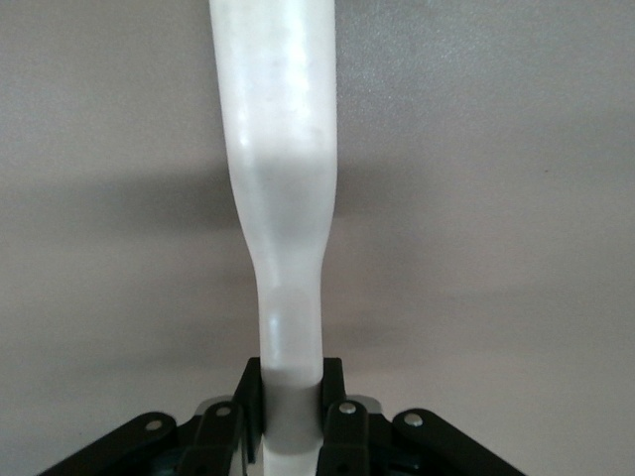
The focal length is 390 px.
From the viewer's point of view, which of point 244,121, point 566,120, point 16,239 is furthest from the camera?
point 16,239

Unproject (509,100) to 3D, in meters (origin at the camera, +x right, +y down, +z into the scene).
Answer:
(0.084, -0.062, 0.169)

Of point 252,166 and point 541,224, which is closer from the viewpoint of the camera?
point 252,166

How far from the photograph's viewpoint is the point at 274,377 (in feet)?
0.49

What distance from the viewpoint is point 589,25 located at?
0.16m

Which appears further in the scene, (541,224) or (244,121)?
(541,224)

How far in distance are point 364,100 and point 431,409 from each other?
17.1cm

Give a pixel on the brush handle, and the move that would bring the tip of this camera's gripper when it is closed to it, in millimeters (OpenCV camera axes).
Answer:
(283,198), offset (-2, -74, -28)

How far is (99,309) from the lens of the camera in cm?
20.3

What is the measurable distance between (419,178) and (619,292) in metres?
0.12

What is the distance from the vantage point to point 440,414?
0.22 meters

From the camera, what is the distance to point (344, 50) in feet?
0.54

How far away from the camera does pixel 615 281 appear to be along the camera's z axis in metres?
0.19

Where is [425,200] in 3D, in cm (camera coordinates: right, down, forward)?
(5.0, -1.8, 18.3)

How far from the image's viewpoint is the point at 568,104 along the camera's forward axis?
169 millimetres

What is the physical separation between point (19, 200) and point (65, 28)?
0.09m

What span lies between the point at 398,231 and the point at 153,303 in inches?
5.21

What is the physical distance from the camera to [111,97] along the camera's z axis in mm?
172
